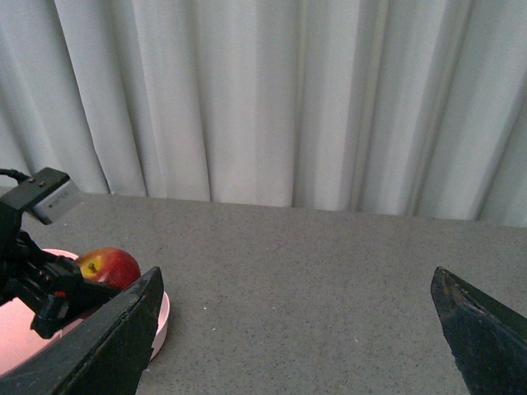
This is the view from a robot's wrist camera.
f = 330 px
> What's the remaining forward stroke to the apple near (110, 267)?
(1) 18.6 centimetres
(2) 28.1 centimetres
1
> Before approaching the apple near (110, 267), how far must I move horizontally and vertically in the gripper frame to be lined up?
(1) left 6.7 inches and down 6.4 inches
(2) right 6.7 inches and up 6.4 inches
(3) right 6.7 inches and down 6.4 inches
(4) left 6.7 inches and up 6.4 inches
1
